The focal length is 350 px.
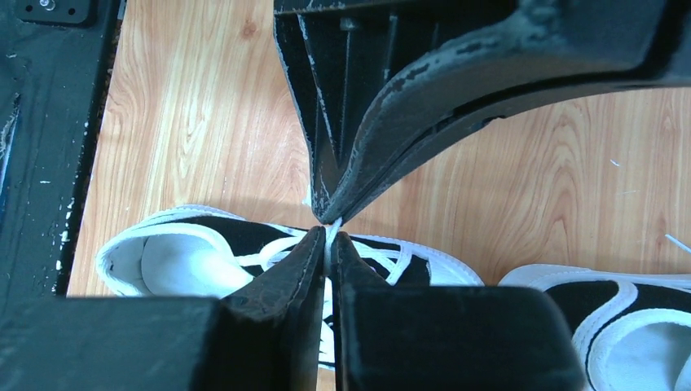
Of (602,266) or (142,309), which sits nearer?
(142,309)

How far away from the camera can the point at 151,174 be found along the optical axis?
0.940ft

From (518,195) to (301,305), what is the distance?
225mm

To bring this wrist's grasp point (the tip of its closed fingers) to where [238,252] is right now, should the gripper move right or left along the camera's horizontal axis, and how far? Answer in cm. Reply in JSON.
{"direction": "left", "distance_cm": 5.2}

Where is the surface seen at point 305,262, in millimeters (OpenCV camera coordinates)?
(-11, 21, 106)

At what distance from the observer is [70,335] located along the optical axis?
0.032m

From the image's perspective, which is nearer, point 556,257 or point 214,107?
point 556,257

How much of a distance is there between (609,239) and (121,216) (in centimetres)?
37.6

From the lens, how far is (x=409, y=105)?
0.068m

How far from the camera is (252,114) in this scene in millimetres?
284

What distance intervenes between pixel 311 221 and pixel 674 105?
0.923 ft

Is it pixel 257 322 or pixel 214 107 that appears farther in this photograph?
pixel 214 107

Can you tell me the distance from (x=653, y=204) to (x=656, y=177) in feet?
0.067

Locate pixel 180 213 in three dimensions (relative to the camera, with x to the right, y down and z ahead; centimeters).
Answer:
(-10.4, 1.3, 22.4)

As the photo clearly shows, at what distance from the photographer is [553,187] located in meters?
0.257

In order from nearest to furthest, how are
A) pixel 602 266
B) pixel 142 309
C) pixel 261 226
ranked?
pixel 142 309 → pixel 261 226 → pixel 602 266

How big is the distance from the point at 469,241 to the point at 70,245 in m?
0.322

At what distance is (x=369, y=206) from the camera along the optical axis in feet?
0.879

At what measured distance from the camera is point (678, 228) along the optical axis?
246mm

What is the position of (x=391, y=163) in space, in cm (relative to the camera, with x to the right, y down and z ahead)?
(1.5, -0.9, 10.4)

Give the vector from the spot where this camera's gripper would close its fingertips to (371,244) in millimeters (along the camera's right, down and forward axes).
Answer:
(24, 15, 73)

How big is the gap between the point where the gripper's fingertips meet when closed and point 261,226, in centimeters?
8.0

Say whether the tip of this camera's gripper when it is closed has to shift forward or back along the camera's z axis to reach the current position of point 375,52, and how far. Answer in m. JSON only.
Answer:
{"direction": "back", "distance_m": 0.063}

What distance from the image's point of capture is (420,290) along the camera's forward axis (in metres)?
0.034

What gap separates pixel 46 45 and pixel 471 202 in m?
0.384

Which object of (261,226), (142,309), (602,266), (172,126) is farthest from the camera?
(172,126)

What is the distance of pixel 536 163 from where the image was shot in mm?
260
